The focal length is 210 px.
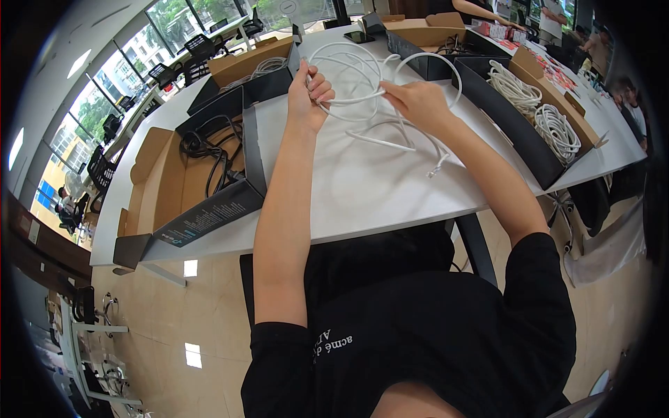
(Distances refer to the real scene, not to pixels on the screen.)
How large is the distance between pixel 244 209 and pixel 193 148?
0.305 meters

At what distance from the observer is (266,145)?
0.422 metres

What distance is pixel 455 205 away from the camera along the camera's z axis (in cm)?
28.4

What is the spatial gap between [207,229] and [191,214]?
57 millimetres

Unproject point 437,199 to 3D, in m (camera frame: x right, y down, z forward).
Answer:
(0.155, -0.022, 0.293)

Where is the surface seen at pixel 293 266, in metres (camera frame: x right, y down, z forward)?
(-0.051, 0.068, 0.263)

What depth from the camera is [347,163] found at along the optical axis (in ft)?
1.145

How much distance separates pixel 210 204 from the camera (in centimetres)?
28.7

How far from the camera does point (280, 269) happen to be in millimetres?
255

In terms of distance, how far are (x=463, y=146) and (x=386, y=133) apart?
0.486 ft

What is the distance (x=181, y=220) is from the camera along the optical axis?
289mm

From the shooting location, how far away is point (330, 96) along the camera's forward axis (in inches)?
11.23

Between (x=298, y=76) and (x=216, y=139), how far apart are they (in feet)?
1.029

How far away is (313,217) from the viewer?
0.324m

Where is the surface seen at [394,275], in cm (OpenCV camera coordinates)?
(11.8, 12.3, 39.8)

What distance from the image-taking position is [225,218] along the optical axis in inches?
13.11

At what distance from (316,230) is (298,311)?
0.120 meters
